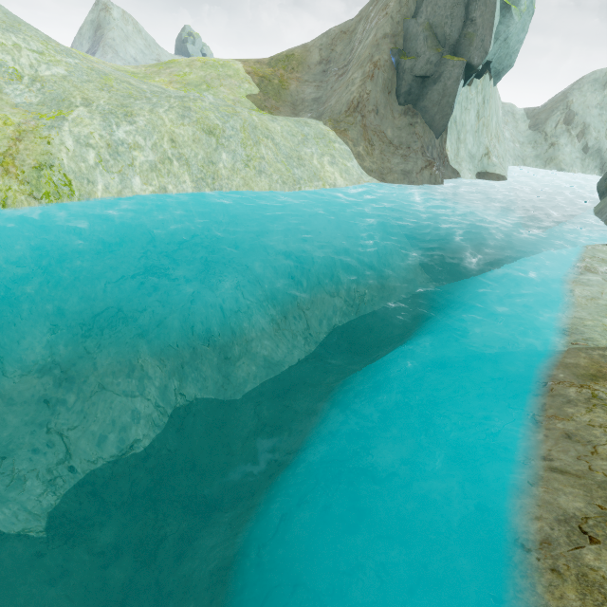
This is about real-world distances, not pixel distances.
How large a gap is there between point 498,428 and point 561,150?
175 feet

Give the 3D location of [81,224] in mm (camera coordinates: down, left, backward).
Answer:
(-3360, 9435, -12875)

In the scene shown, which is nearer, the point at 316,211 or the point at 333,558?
the point at 333,558

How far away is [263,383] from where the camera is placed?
13484 millimetres

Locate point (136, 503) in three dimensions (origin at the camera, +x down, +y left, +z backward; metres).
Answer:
(7.27, 6.09, -11.05)

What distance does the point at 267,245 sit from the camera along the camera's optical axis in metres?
15.9

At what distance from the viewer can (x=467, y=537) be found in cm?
452

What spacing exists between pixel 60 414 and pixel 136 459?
3.09m

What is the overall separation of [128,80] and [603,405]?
84.4 ft

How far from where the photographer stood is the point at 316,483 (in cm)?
662

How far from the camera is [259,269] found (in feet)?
48.4

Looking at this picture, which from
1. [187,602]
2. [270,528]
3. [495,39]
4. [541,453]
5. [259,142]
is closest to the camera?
[541,453]

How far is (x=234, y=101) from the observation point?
24.6 metres

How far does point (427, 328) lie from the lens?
12.4 meters

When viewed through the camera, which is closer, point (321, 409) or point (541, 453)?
point (541, 453)

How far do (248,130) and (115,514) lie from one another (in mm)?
19397

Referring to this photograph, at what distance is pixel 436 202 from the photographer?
24297 mm

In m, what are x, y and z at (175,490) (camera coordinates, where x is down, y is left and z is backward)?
(7.11, 4.84, -11.52)

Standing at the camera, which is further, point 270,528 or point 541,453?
point 270,528

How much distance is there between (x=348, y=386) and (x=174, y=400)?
722cm

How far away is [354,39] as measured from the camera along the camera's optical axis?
28734mm

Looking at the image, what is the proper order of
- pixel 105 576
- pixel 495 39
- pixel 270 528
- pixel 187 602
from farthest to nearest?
1. pixel 495 39
2. pixel 105 576
3. pixel 187 602
4. pixel 270 528

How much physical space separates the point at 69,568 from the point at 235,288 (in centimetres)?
1051
